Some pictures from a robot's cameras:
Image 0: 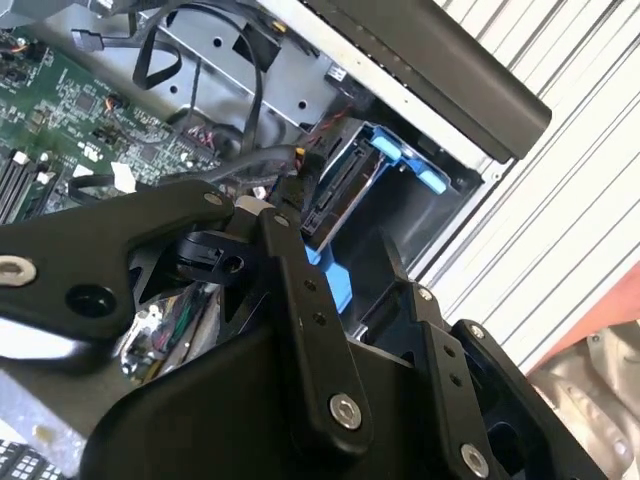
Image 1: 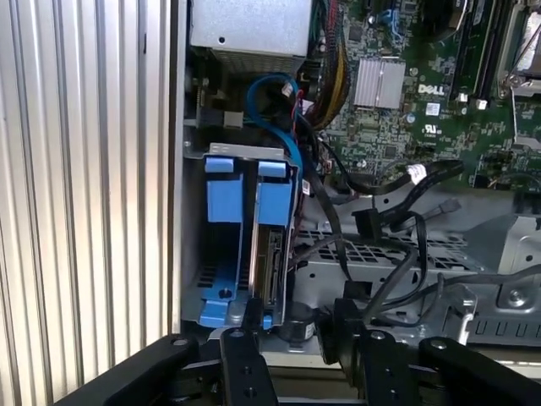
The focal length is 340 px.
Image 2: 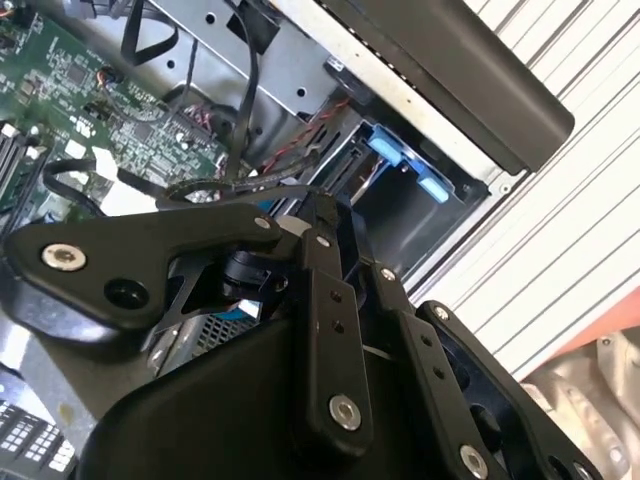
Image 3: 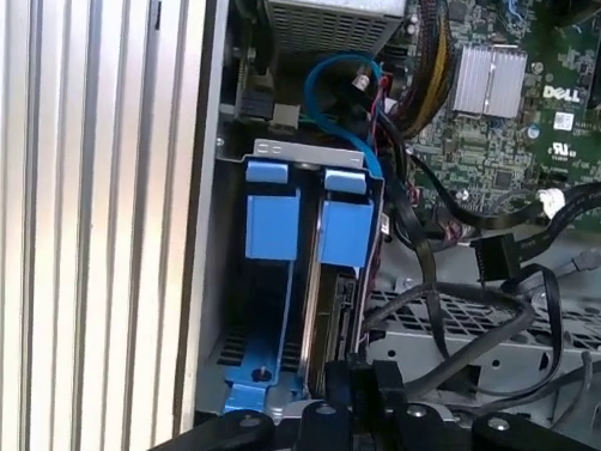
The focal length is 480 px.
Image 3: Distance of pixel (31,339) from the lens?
0.365m
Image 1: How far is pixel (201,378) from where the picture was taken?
0.100m
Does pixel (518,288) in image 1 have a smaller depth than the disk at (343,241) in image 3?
Nope
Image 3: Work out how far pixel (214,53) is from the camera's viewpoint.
0.172m
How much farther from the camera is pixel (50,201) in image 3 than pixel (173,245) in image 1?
0.150m
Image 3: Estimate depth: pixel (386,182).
0.236m
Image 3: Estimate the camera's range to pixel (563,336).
0.262m
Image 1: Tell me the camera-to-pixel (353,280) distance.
0.284m
